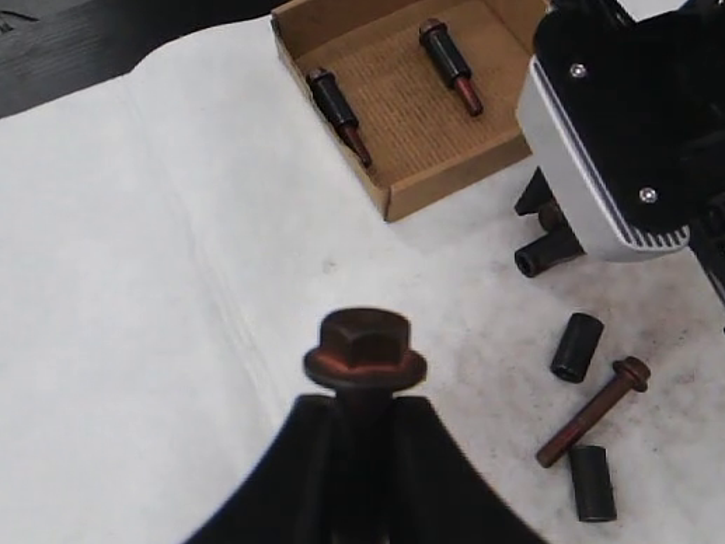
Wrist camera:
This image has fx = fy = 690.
Question: is the camera less than 58 mm away from the copper bolt located at x=362, y=361
A) Yes B) No
Answer: B

Question: What's the distance from my viewpoint to the point at x=704, y=86?
A) 440 mm B) 73 mm C) 132 mm D) 241 mm
Answer: D

Question: Where along the depth axis is the cardboard box located at x=453, y=182, counting from the camera?
A) 736 mm B) 228 mm C) 409 mm D) 127 mm
Answer: C

Question: Can you tell how far the point at x=654, y=318 is from the camera?
A) 392 mm B) 665 mm
Answer: A

Question: I'd like to know the distance between the cardboard box located at x=453, y=182 and the copper bolt located at x=362, y=361.
A) 178 mm B) 314 mm
Answer: B

